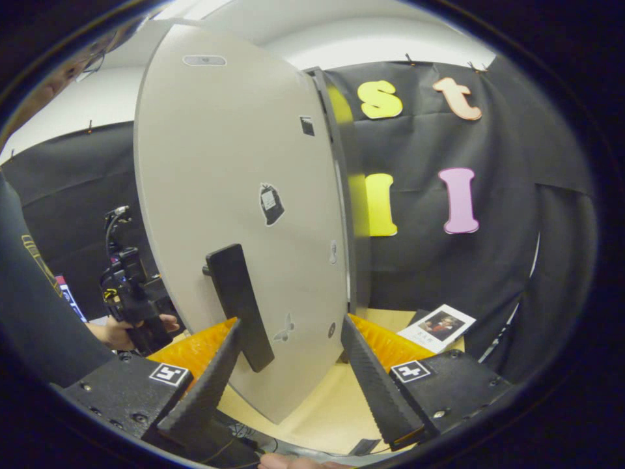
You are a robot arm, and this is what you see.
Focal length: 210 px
### Looking at this photo, what's the depth of the surface at (387, 200)?
81.8 centimeters

### Looking at this photo, what's the depth of the surface at (446, 152)?
68.3 centimeters

### whether the surface at (319, 402) is farther from the viewer than the surface at (383, 235)
True or false?
False

### What's the distance to the surface at (392, 250) from the camera position?
82.8 centimeters

### how far is the surface at (446, 152) from the surface at (403, 127) in real life
20.7 centimeters

